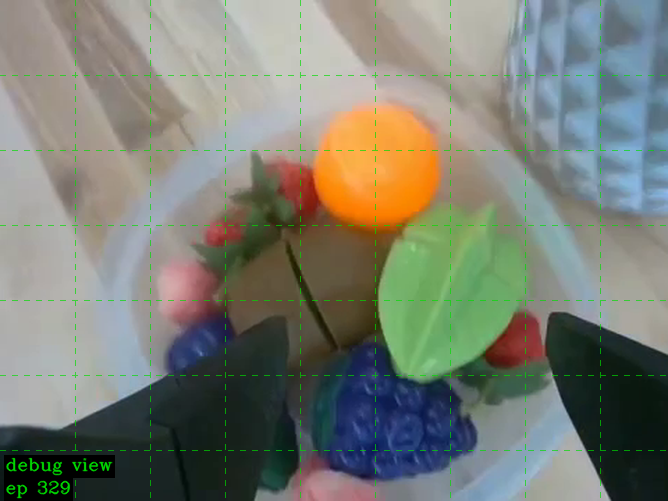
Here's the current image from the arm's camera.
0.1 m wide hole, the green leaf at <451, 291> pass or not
yep
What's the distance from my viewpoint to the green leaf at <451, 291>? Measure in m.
The range from the camera to the green leaf at <451, 291> is 0.151 m.
